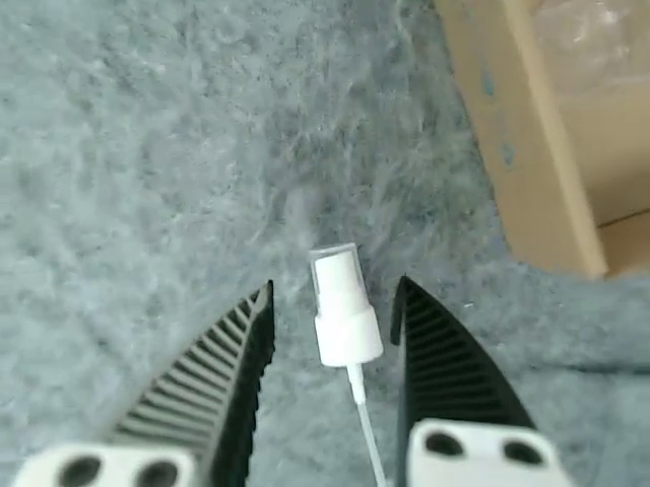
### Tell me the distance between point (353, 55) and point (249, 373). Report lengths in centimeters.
around 12.1cm

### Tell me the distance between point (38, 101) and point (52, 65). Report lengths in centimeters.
around 1.5cm

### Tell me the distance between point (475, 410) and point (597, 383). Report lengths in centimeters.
around 12.1cm

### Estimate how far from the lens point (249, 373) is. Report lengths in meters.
around 0.102m

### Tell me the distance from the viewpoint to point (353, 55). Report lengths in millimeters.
around 167mm

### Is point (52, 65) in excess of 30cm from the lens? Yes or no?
no

